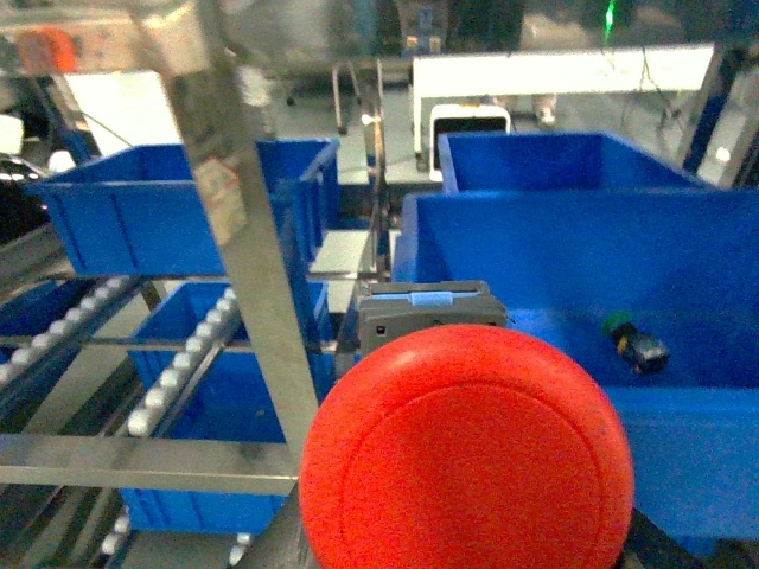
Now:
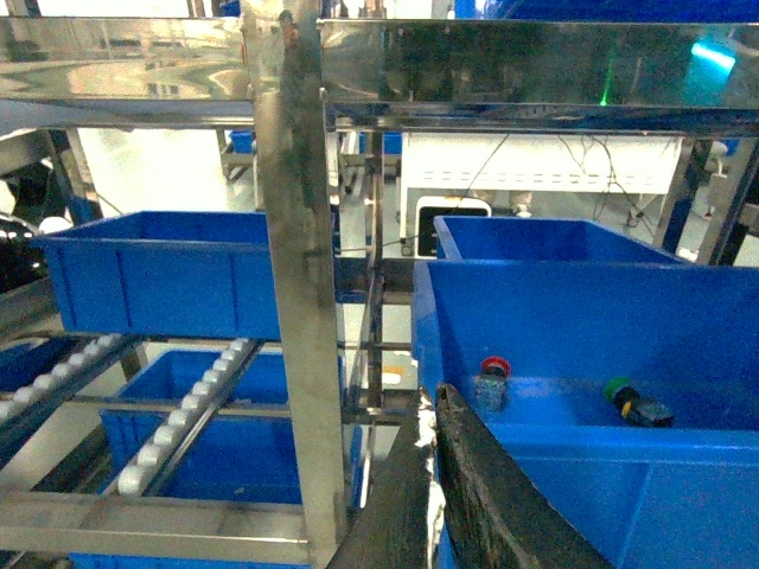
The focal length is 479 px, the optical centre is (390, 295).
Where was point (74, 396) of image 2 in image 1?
[90, 339]
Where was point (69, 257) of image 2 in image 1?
[67, 203]
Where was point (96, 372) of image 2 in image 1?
[109, 313]
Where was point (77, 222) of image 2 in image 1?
[77, 160]
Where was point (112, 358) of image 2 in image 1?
[123, 300]
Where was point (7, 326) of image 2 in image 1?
[23, 271]
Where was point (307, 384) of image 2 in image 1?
[273, 348]
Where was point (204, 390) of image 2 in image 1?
[207, 331]
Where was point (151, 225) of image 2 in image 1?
[151, 161]
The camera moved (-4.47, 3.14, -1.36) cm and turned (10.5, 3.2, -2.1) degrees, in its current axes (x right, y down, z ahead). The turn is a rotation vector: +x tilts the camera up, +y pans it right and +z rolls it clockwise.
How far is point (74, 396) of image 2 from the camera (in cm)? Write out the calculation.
Same point in image 1: (90, 339)
Lens distortion: small
With the camera's turn undone = (90, 339) rotated by (-10.5, -3.2, 2.1) degrees = (37, 421)
Parallax in x = 37 − 74 = -37 px
Pixels from centre = 37 − 390 = -353 px
Depth = (focal length × move right − pixels from centre × move ahead) / parallax = (479 × (-4.47) − (-353) × (-1.36)) / (-37) = (-2141.13 − 480.08) / (-37) = -2621.21 / (-37) = 70.8 cm
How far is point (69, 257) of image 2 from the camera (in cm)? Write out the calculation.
Same point in image 1: (67, 203)
Lens distortion: small
With the camera's turn undone = (67, 203) rotated by (-10.5, -3.2, 2.1) degrees = (36, 278)
Parallax in x = 36 − 69 = -33 px
Pixels from centre = 36 − 390 = -354 px
Depth = (focal length × move right − pixels from centre × move ahead) / parallax = (479 × (-4.47) − (-354) × (-1.36)) / (-33) = (-2141.13 − 481.44) / (-33) = -2622.57 / (-33) = 79.5 cm
